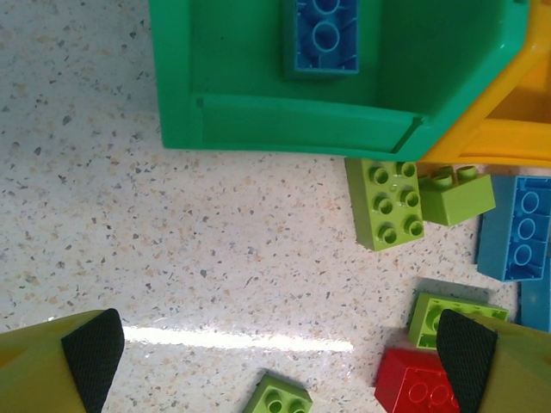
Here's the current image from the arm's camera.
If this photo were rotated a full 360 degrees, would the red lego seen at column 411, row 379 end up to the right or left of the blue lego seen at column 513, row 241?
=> left
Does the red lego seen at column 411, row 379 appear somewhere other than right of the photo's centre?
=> no
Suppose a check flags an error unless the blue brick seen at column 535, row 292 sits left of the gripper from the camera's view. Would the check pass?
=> no
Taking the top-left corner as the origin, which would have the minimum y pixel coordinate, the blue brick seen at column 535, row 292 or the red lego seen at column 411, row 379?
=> the blue brick
